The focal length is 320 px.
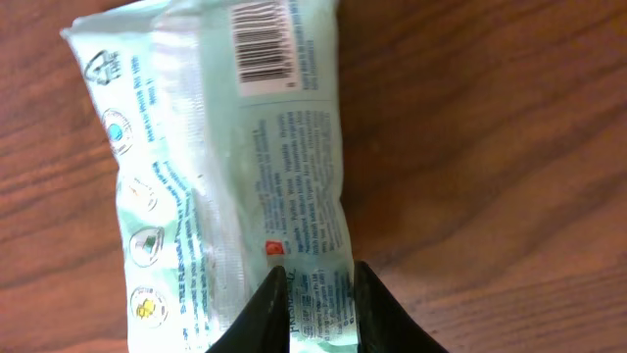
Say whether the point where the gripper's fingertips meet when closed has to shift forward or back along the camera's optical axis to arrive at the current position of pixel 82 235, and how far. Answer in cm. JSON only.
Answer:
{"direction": "forward", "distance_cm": 2.8}

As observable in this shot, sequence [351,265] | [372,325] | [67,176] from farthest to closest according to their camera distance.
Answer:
1. [67,176]
2. [351,265]
3. [372,325]

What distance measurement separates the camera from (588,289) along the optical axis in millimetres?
107

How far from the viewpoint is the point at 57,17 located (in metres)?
0.11

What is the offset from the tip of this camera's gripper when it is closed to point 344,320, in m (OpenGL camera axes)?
(0.010, -0.009, 0.000)

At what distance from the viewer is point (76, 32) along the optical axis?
9.9 cm

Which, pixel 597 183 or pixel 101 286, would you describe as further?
pixel 101 286

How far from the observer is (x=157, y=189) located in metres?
0.10

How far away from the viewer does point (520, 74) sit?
102 millimetres

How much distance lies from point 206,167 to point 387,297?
5.9 cm

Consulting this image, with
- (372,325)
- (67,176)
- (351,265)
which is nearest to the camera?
(372,325)

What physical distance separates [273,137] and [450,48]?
0.214ft

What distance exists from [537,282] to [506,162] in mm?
44

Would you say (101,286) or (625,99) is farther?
(101,286)

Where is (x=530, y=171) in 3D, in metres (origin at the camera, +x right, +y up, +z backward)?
(0.073, 0.001, -0.105)

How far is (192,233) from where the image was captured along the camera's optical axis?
0.315 ft

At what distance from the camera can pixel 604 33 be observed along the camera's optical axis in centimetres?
9.8

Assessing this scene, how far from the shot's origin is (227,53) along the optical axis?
85 mm

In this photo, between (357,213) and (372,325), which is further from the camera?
(357,213)

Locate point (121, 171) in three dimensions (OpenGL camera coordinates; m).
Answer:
(-0.060, 0.001, -0.101)

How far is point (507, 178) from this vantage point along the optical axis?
0.11m

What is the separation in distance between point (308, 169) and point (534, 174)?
7.7 centimetres

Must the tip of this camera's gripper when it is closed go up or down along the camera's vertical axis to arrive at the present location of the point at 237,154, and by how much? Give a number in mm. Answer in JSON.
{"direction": "up", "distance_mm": 41}

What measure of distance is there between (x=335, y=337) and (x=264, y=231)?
0.04m

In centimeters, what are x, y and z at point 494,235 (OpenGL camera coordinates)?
(6.3, -2.1, -10.8)

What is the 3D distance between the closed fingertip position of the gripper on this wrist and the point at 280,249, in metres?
0.02

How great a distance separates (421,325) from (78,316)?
13.4 cm
